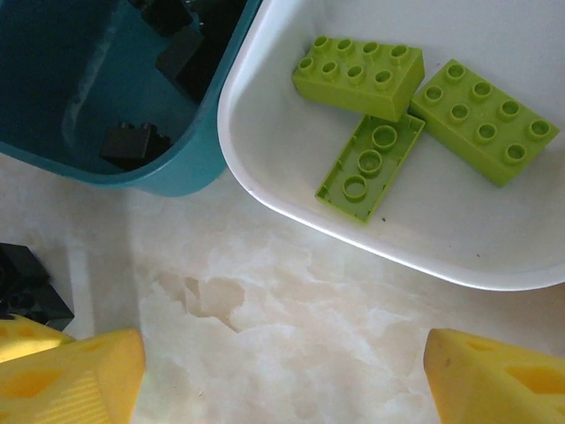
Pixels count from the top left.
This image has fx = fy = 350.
Who's farther from the camera here, the white tray at pixel [265, 190] or the dark teal tray at pixel [190, 162]?
1) the white tray
2) the dark teal tray
Answer:
2
From this vantage point, how far off is pixel [122, 302]?
1) 38.8 cm
2) 21.9 cm
Answer:
2
What's farther from the viewpoint: pixel [47, 31] or pixel [259, 14]?
1) pixel [259, 14]
2) pixel [47, 31]
Answer:
2
